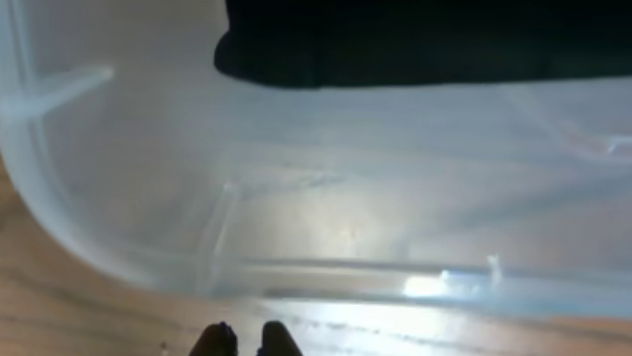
Of the point at (488, 65) and the point at (424, 333), nearest the camera position is the point at (488, 65).
The camera's distance to the point at (404, 313) is greater than its distance to the point at (479, 82) by 43 mm.
From the lens, the point at (574, 130) is about 211 mm away.
The distance between the lens and the point at (534, 74) is 200 mm.
